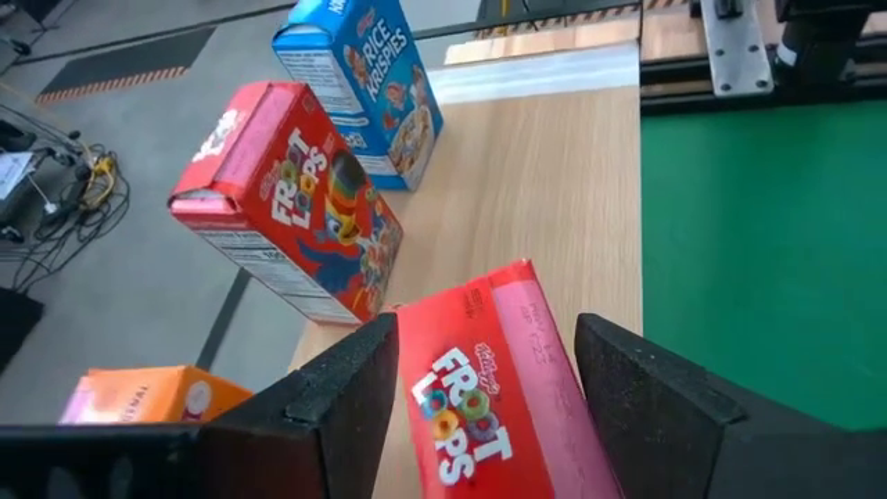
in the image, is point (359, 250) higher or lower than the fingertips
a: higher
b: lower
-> a
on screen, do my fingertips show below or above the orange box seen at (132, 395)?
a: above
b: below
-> a
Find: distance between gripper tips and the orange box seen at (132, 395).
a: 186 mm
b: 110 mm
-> b
